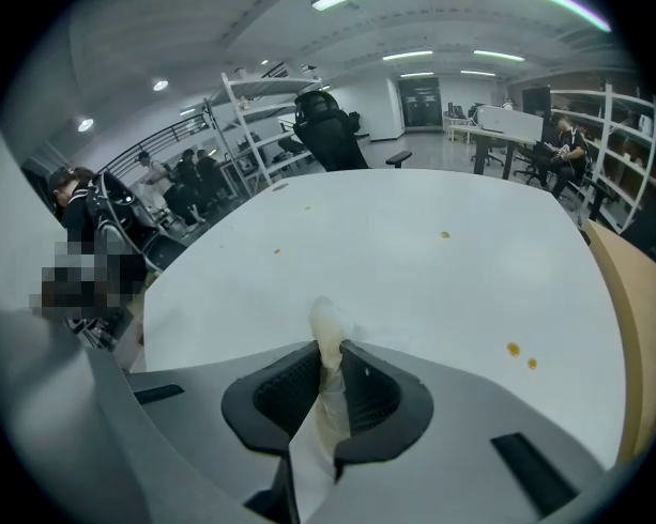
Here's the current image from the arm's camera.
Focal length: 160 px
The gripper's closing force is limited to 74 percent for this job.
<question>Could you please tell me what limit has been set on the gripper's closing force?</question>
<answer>The gripper's closing force is limited to 74 percent.</answer>
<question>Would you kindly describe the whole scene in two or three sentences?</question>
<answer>A fisheye view shows a gripper with two black jaws holding a whitish, translucent item above a white table that has a few brownish-yellow spots on it. Around the table are black chairs, metal shelving and another desk, with several people seated further back. The room is lit by ceiling lights, and part of the left side of the image is pixelated.</answer>
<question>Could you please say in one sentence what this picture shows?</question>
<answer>A gripper with black jaws holds a pale, translucent item over a white table marked with small brownish-yellow spots, in a large indoor workspace.</answer>
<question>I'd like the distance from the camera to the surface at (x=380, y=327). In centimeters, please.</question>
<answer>about 11.8 centimetres</answer>
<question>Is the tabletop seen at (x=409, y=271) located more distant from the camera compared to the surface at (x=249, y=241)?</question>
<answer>no</answer>
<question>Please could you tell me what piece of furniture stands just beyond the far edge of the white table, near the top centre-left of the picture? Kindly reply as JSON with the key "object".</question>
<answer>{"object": "black office chair"}</answer>
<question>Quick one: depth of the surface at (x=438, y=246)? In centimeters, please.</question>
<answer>about 15.5 centimetres</answer>
